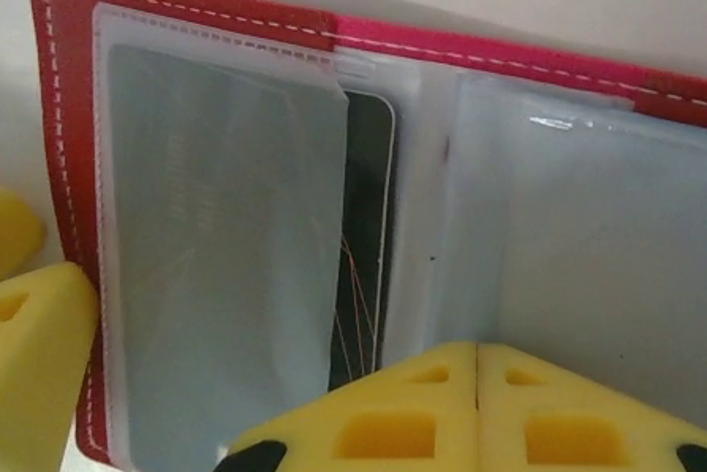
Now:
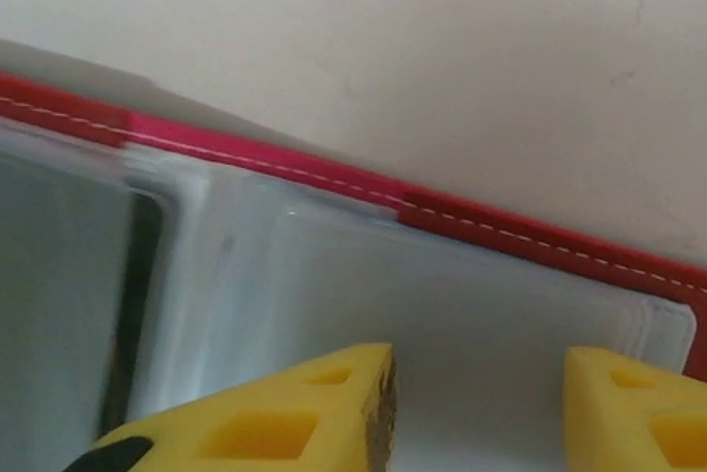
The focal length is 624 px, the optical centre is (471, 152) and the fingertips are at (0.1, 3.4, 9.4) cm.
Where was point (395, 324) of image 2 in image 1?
[648, 240]
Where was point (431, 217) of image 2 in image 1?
[677, 105]
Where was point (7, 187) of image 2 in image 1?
[238, 101]
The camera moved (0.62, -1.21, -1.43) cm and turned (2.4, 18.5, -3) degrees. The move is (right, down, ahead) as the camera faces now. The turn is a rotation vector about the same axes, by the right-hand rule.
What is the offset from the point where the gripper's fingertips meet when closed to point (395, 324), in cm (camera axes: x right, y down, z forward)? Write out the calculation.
Match in image 1: (648, 240)
Lens distortion: small
With the camera's turn undone = (648, 240) rotated by (-2.4, -18.5, 3) degrees = (437, 267)
Shift in y = 267 - 324 = -57 px
Pixels from centre = 267 - 152 = 115 px
Depth = (focal length · move down - pixels from centre · move ahead) / shift = (624 · (-1.21) - 115 · (-1.43)) / (-57) = (-755.04 - (-164.45)) / (-57) = -590.59 / (-57) = 10.4 cm
Right of the camera = (x - centre x) · depth / focal length = (395 - 471) · 10.4 / 624 = -1.3 cm
Down from the camera = (y - centre y) · depth / focal length = (324 - 152) · 10.4 / 624 = 2.9 cm
Offset = (right, down, depth) - fingertips = (-1.3, 2.9, 10.4) - (0.1, 3.4, 9.4) = (-1.4, -0.5, 1.0) cm
Would the fingertips close on that exact spot? maybe
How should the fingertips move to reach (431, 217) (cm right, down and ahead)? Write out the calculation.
Match in image 1: (677, 105)
Lens distortion: small
With the camera's turn undone = (677, 105) rotated by (-2.4, -18.5, 3) degrees = (470, 138)
Shift in y = 138 - 217 = -79 px
Pixels from centre = 138 - 152 = -14 px
Depth = (focal length · move down - pixels from centre · move ahead) / shift = (624 · (-1.21) - (-14) · (-1.43)) / (-79) = (-755.04 - 20.02) / (-79) = -775.06 / (-79) = 9.8 cm
Right of the camera = (x - centre x) · depth / focal length = (431 - 471) · 9.8 / 624 = -0.6 cm
Down from the camera = (y - centre y) · depth / focal length = (217 - 152) · 9.8 / 624 = 1.0 cm
Offset = (right, down, depth) - fingertips = (-0.6, 1.0, 9.8) - (0.1, 3.4, 9.4) = (-0.7, -2.4, 0.4) cm
Would the fingertips close on that exact spot? no
